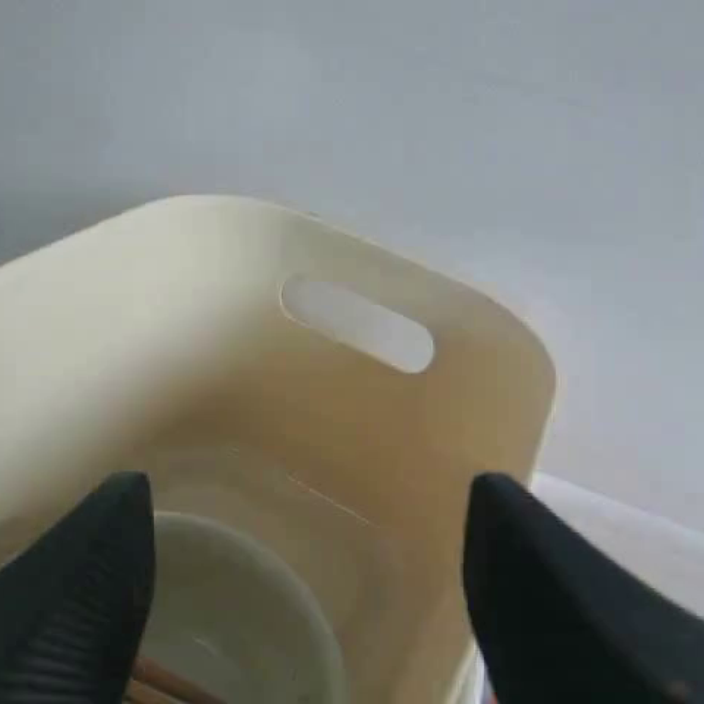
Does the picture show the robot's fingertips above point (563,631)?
yes
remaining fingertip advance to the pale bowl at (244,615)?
roughly 11.4 cm
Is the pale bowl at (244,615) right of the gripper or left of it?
left
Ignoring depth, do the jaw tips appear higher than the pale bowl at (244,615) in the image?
yes
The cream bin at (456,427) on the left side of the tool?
no
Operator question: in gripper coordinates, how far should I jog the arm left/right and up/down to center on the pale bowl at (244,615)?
left 2.3 cm, down 12.2 cm
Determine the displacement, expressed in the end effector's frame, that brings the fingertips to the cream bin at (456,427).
right 6.3 cm, down 7.3 cm, forward 16.7 cm
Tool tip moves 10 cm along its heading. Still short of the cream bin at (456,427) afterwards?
yes
